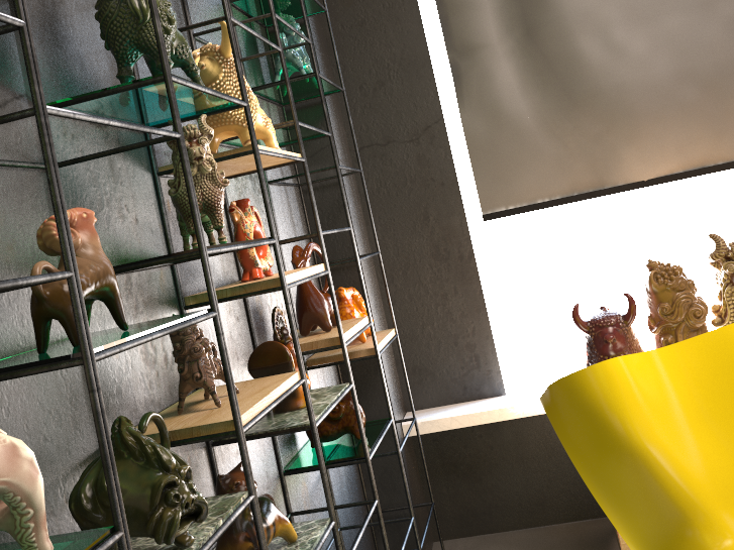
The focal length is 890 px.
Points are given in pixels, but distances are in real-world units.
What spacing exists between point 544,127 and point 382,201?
764mm

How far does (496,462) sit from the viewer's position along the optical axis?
393 centimetres

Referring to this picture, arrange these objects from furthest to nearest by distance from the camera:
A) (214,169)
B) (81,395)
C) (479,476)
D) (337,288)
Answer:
(479,476)
(337,288)
(214,169)
(81,395)

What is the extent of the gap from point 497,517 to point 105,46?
282cm

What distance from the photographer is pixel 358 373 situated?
3.69 meters

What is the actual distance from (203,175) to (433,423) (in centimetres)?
217

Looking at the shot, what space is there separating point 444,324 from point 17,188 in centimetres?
257

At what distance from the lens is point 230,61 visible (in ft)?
7.42

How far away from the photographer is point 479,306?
388cm

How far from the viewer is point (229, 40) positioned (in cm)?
222

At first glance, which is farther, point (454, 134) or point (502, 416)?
point (454, 134)

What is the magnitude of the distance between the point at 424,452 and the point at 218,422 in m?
2.40

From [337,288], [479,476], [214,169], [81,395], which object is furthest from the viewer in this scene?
[479,476]

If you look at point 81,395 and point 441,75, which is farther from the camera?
point 441,75

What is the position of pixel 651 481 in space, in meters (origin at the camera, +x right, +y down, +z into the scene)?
(0.73, 0.53, 2.41)

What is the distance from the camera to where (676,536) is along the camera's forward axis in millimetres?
2418

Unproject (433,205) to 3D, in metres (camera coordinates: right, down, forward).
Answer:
(0.29, -0.30, 3.88)

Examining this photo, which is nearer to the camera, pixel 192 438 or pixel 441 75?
pixel 192 438

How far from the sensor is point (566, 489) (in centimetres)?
389

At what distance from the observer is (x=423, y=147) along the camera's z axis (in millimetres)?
3867

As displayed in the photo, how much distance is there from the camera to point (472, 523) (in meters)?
3.97

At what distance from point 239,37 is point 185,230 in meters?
1.45

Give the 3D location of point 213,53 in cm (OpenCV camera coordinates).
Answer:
(-39, -56, 223)
